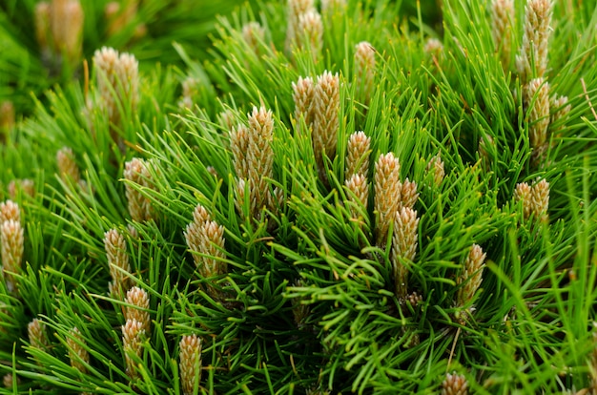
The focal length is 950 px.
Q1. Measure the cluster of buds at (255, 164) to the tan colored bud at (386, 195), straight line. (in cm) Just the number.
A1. 6.2

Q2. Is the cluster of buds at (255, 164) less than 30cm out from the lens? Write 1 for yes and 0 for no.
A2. 0

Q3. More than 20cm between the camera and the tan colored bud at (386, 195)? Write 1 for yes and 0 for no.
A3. 1

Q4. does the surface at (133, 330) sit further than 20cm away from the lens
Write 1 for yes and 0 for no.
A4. 1

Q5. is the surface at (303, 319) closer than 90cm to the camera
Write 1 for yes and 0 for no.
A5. 1

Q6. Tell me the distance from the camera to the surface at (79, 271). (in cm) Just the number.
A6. 47.1

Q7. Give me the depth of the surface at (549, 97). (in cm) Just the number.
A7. 45.2

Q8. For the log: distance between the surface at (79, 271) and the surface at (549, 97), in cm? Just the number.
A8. 24.4

